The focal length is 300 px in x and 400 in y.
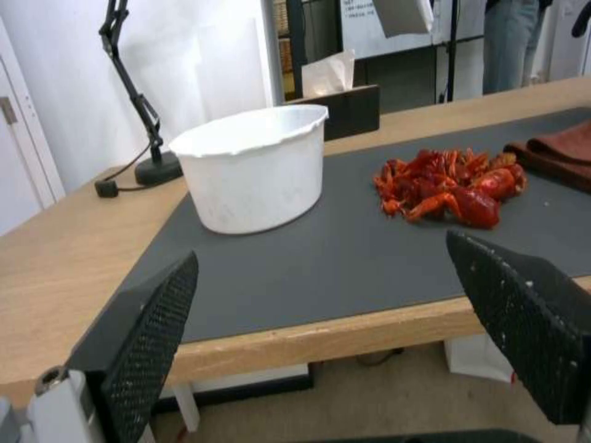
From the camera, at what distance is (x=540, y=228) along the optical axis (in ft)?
1.000

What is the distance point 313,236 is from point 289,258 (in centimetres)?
4.2

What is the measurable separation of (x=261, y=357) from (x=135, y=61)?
78.4 centimetres

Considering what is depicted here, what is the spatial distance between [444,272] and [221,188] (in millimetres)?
258

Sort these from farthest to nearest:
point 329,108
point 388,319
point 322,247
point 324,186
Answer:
point 329,108, point 324,186, point 322,247, point 388,319

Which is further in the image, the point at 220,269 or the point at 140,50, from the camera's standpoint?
the point at 140,50

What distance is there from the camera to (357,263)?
0.972ft

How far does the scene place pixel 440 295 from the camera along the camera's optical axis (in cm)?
24.5

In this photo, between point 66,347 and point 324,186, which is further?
point 324,186

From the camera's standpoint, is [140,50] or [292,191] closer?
[292,191]

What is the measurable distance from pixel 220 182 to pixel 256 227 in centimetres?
6.4

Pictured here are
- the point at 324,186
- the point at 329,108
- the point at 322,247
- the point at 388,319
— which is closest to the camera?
the point at 388,319

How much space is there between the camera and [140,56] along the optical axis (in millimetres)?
784

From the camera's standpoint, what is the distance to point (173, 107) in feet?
2.727

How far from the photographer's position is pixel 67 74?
81.3 centimetres

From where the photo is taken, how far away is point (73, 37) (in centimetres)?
78.2

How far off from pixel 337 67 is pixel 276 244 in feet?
1.503

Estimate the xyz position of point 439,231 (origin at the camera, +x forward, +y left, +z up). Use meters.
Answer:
(0.319, -0.154, -0.006)

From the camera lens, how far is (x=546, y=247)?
11.06 inches

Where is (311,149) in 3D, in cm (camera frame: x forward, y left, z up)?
(39.3, -2.2, 7.2)

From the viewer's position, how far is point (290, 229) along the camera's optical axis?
15.27 inches

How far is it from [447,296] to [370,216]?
5.50 inches

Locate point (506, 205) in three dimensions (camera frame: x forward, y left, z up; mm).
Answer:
(345, -244, 16)
